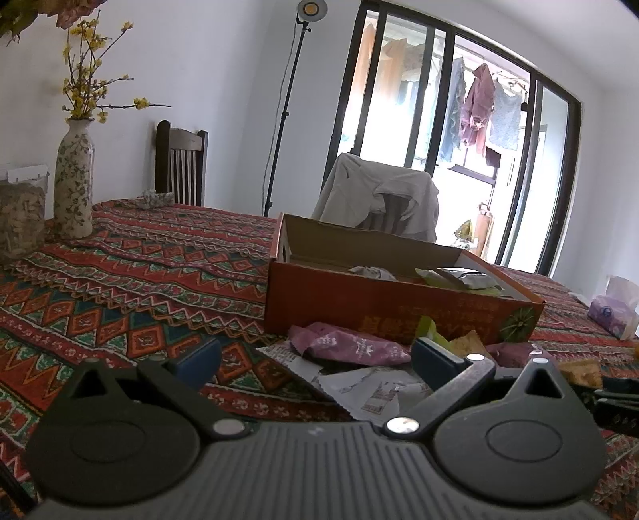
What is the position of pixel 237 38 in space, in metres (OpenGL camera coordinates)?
(-0.395, 1.128, -1.119)

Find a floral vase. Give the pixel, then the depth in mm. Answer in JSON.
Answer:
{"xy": [74, 180], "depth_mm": 327}

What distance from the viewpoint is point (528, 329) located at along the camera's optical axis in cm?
29.2

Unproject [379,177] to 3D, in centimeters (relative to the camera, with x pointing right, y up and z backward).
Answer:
(26.8, 38.6, -123.3)

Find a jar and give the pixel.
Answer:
(20, 224)

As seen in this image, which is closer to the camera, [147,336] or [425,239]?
[147,336]

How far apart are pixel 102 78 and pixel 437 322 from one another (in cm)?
75.9

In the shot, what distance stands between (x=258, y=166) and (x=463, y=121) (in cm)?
218.8

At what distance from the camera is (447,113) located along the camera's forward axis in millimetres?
2242

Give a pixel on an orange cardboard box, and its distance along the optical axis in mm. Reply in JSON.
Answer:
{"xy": [360, 308], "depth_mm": 258}

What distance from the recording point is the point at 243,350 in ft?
0.767

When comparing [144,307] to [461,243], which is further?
[461,243]

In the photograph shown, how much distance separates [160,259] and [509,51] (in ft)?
9.255

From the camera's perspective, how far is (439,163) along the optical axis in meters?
2.424

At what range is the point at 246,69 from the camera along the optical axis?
4.695 ft

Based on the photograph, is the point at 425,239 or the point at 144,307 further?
the point at 425,239

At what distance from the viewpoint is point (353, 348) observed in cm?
19.9

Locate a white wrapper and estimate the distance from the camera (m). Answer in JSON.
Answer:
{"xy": [368, 388], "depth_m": 0.171}

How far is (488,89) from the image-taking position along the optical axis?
2.209 m

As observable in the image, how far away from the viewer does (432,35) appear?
5.480 ft

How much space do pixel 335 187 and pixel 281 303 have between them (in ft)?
3.509
